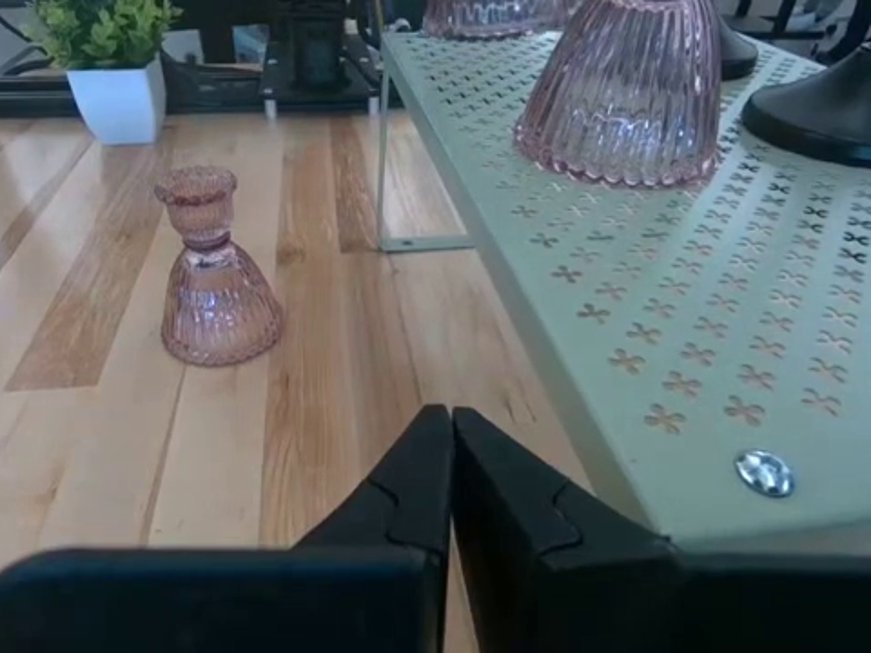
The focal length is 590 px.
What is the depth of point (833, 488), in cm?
9.6
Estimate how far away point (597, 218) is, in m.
0.166
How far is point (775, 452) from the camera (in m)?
0.101
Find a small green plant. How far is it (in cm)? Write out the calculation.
Pixel: (93, 33)
Edges: (28, 34), (164, 34)
Apparent size = 164 - 28 = 136 px
True size ≈ 10.7 cm
Distance = focal length * true size / apparent size = 590 * 10.7 / 136 = 46.4 cm
